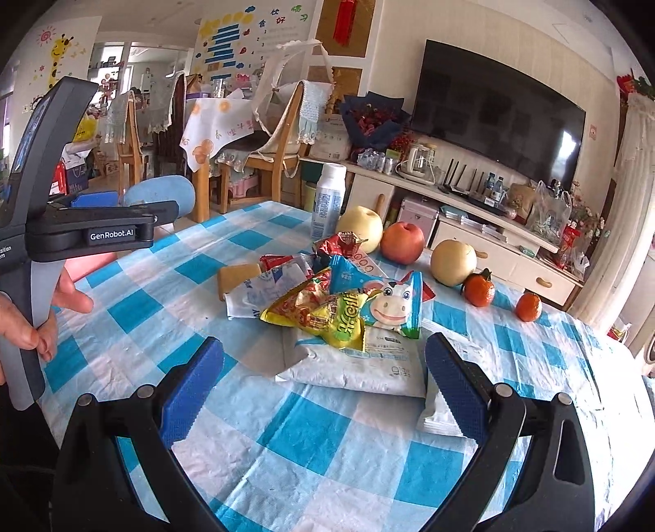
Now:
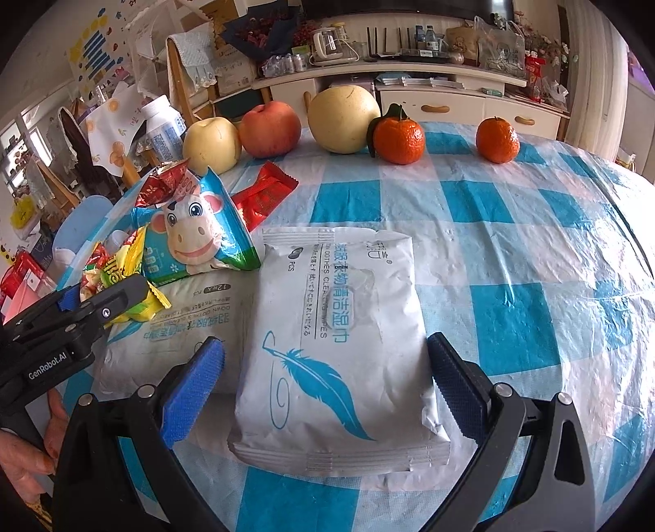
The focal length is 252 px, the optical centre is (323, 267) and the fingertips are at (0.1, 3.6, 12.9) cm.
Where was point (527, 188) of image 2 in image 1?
[536, 340]
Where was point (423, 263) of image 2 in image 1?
[486, 363]
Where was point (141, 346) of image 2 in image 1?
[342, 356]
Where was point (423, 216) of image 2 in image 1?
[486, 340]
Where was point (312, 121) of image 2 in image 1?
[439, 257]
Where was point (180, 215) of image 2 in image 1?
[396, 293]
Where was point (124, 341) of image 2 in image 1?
[322, 347]
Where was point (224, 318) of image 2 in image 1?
[404, 359]
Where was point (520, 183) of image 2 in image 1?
[533, 336]
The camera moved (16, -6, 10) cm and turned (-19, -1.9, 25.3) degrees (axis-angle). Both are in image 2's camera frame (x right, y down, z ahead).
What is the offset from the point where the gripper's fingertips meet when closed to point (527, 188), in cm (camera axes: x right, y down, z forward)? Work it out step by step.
Match in image 1: (536, 340)
Lens distortion: too large to triangulate
Estimated depth ~ 17.7 cm
Right of the camera ~ 20.1 cm
Down from the camera ~ -7.7 cm
Offset = (right, down, depth) - fingertips = (20.1, -7.7, 17.7) - (0.1, 3.6, 12.9) = (20.0, -11.3, 4.8) cm
Would the fingertips close on that exact spot? no
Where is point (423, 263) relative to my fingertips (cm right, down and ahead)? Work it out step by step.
Match in image 1: (486, 363)
Lens distortion: too large to triangulate
Estimated depth ~ 15.1 cm
Right of the camera ~ 6.4 cm
Down from the camera ~ -0.2 cm
Offset = (right, down, depth) - fingertips = (6.4, -0.2, 15.1) - (0.1, 3.6, 12.9) = (6.3, -3.8, 2.2) cm
Would the fingertips close on that exact spot? no
